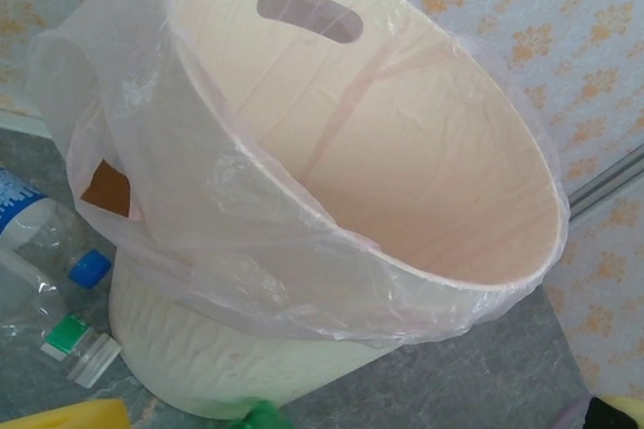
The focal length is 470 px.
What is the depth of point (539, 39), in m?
0.538
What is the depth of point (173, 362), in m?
0.326
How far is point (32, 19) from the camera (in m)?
0.412
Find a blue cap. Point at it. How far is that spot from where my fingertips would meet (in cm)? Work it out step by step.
Where the fingertips would meet: at (354, 421), depth ≈ 9.4 cm
Blue cap: at (92, 265), depth ≈ 38.5 cm
Ahead = object depth − fingertip depth = 38.5 − 9.4 = 29.1 cm
Right of the fingertips ≈ -21.5 cm
Down from the fingertips ≈ -2.1 cm
Straight-line distance = √(ahead² + right² + down²) = √(29.1² + (-21.5)² + (-2.1)²) = 36.2 cm
